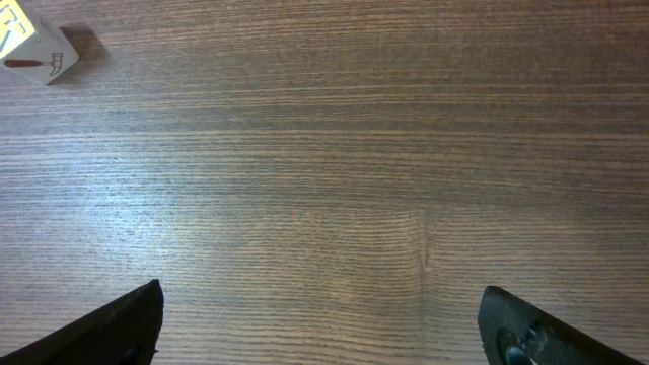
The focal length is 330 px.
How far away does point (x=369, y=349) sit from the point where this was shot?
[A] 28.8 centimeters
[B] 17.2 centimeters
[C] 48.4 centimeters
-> B
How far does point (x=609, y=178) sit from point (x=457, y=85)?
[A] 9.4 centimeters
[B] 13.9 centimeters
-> A
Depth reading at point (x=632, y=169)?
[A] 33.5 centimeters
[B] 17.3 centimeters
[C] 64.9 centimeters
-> B
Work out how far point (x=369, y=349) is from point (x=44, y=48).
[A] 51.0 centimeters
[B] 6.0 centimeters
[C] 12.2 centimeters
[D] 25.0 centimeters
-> D
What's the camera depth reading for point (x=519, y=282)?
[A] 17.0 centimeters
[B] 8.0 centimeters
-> A
